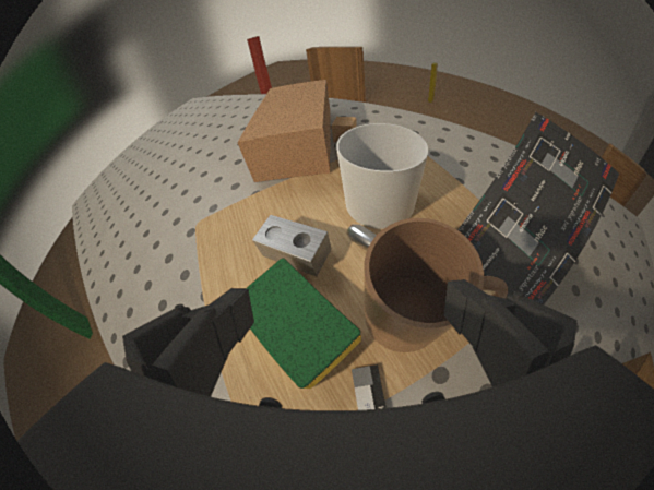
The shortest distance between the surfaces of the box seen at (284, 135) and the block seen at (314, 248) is 9.9 centimetres.
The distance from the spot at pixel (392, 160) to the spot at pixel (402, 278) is 15.1 centimetres.
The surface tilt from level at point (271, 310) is 0 degrees.
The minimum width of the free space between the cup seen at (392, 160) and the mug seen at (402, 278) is 5.9 centimetres.
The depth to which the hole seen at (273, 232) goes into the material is 0.3 centimetres.
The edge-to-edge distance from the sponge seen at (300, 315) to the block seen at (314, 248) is 0.6 centimetres.
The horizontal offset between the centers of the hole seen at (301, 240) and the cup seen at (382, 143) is 11.4 centimetres.
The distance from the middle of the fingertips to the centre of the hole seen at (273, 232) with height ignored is 13.1 centimetres.
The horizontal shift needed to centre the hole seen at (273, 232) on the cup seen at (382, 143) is 13.3 centimetres.
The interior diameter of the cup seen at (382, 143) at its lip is 9.0 centimetres.
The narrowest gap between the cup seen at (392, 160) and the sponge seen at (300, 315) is 9.4 centimetres.
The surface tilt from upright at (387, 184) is 2 degrees.
